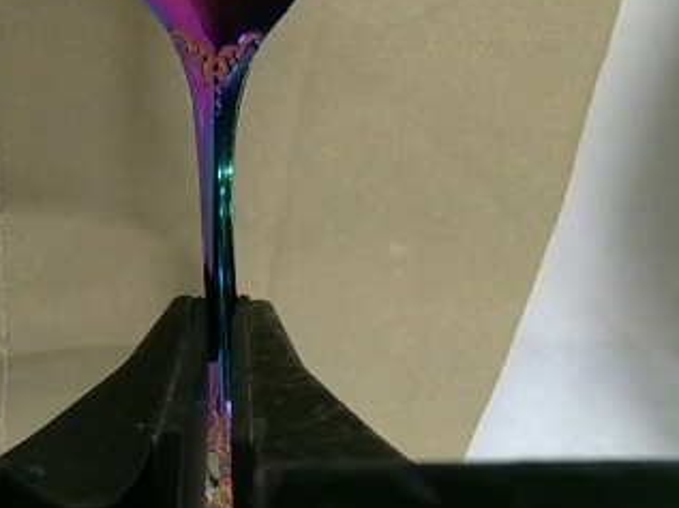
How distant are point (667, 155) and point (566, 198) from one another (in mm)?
20

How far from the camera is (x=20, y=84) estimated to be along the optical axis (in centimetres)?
13.7

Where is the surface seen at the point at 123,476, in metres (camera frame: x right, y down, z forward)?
(-0.018, 0.019, 0.071)

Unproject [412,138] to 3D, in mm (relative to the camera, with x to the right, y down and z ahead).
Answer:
(13, -21, 156)

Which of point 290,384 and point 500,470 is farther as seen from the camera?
point 290,384

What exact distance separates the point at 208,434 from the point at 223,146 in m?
0.043

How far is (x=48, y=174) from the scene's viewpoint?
0.486 feet

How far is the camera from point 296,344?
18.0cm

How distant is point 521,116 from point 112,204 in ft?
0.254

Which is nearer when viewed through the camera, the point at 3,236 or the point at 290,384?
the point at 290,384

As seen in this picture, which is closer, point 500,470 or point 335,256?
point 500,470

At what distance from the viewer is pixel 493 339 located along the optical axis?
18.9 centimetres

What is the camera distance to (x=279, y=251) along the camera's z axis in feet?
0.544

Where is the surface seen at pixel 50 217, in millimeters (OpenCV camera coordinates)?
(-54, -7, 153)

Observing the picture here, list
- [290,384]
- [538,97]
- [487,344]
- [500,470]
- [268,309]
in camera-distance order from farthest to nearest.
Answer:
[487,344]
[538,97]
[268,309]
[290,384]
[500,470]

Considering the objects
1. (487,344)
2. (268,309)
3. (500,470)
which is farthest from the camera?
(487,344)

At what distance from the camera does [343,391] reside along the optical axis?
19.1 centimetres

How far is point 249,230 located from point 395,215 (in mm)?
28

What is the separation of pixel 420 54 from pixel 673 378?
4.23 inches

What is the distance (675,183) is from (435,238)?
0.048 metres

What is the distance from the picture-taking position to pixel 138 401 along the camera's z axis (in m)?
0.093

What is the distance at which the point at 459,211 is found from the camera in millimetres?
167

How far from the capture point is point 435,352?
0.618ft
